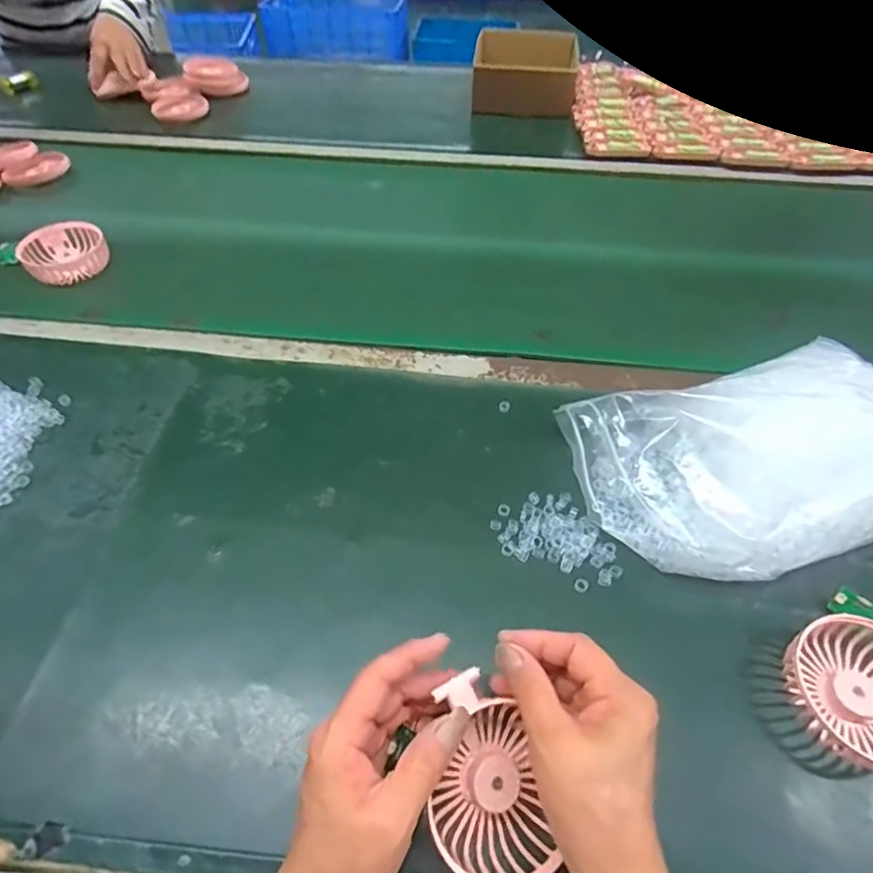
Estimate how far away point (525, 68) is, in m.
0.936
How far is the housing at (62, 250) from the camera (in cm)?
63.6
